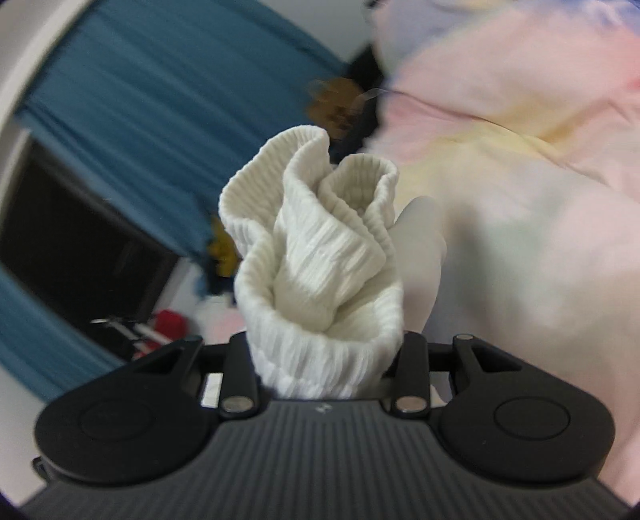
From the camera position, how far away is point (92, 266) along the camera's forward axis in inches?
59.52

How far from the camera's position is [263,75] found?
1.335 meters

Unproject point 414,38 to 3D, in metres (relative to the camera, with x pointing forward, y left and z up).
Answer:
(0.508, -0.193, 0.463)

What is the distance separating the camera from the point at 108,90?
1106mm

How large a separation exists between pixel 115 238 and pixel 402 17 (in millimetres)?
1874

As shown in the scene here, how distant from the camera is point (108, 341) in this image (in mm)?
1604

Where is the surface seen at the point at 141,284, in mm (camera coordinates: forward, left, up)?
(1642, 1191, -218)

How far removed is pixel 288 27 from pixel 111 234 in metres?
1.613

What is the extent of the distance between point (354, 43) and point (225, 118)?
775 mm

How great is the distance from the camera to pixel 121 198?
48.51 inches

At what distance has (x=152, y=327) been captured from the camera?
1458mm

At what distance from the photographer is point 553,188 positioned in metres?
0.213

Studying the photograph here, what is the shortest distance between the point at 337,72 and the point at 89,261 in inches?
75.96

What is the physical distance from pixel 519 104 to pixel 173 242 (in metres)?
1.480

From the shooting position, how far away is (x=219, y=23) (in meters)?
1.168

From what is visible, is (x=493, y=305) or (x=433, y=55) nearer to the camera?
(x=493, y=305)

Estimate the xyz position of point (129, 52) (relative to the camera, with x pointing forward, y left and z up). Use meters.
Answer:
(1.073, 1.064, 1.073)

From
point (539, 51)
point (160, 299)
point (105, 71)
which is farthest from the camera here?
point (160, 299)

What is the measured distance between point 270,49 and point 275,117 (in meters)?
0.396

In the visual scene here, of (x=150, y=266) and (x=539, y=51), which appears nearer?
(x=539, y=51)

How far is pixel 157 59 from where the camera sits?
114.4 cm

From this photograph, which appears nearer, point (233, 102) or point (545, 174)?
point (545, 174)

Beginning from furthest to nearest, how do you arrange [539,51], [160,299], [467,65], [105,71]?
[160,299] > [105,71] > [467,65] > [539,51]
